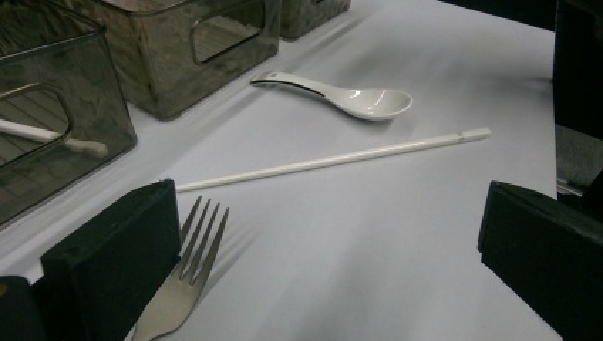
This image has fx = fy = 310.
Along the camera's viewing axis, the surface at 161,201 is 73 millimeters out.
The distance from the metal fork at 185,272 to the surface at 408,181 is 151 millimeters.
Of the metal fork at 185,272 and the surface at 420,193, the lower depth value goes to the metal fork at 185,272.
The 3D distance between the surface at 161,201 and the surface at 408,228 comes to 152 millimeters.
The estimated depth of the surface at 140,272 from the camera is 67 millimeters.
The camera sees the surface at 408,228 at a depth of 186 millimeters.
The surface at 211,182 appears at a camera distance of 190 millimeters.
